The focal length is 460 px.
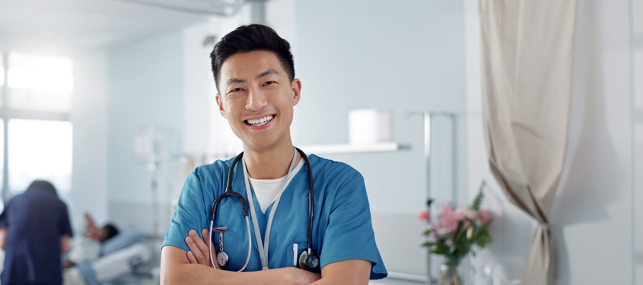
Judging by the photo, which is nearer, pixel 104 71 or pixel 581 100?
pixel 581 100

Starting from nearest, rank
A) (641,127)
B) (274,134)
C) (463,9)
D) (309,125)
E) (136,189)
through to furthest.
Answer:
(274,134) < (641,127) < (463,9) < (309,125) < (136,189)

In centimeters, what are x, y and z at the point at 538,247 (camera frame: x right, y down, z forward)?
(101, 49, 214)

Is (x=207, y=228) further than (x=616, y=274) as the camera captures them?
No

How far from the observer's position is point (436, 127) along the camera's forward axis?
8.66 feet

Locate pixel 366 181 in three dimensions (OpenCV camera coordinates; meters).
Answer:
(0.29, 0.25, 2.99)

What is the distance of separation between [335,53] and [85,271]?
2.53 m

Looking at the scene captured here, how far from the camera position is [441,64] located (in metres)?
2.63

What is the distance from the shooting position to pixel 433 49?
2666 millimetres

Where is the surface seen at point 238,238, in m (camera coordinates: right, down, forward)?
(-0.20, 0.23, 1.09)

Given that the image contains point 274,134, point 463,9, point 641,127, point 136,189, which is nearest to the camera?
point 274,134

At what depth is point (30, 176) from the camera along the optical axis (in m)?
3.85

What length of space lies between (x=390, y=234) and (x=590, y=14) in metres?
1.58

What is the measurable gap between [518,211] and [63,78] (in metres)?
4.08

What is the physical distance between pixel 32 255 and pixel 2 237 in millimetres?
263

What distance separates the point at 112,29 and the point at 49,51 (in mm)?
699

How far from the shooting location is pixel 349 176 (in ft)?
3.61

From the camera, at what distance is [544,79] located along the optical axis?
2.15m

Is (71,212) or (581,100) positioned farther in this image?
(71,212)

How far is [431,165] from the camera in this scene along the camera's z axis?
2662mm

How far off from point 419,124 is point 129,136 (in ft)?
9.73

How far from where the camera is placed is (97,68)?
455cm

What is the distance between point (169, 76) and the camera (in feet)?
13.7
